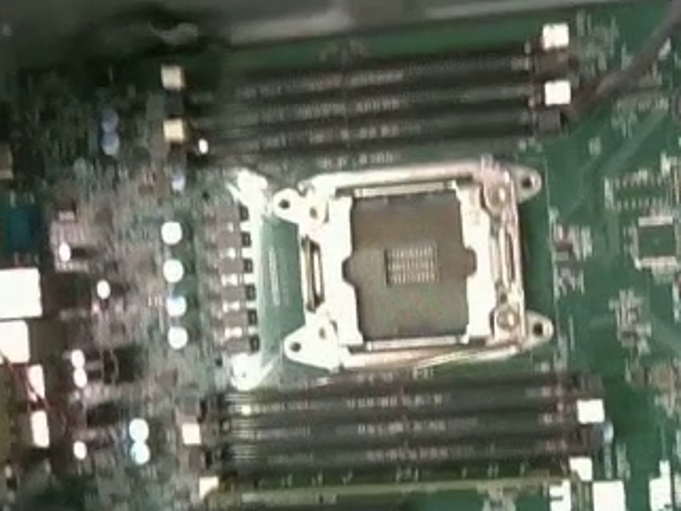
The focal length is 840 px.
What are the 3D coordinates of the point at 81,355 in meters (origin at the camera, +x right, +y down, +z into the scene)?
(-0.103, 0.040, 0.333)

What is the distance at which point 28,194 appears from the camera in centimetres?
34.6

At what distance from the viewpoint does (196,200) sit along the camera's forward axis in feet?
1.106

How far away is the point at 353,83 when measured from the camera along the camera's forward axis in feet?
1.072

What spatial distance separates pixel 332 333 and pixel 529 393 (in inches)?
3.09

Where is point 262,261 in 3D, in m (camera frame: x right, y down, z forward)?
(-0.031, 0.003, 0.332)

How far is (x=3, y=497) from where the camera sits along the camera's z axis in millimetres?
321

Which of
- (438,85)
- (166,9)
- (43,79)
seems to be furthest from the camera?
(43,79)

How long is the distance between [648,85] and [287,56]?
0.455 feet

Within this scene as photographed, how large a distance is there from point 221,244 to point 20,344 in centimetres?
8.5

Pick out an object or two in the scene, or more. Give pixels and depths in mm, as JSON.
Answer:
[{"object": "empty processor socket", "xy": [399, 259], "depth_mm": 322}]

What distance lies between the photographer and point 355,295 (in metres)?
0.324

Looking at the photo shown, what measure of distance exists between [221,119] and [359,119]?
55mm

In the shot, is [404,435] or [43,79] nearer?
[404,435]

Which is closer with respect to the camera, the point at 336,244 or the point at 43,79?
the point at 336,244

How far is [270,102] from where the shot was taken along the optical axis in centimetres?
33.1

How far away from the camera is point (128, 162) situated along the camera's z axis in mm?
342

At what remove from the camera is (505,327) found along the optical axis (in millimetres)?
314
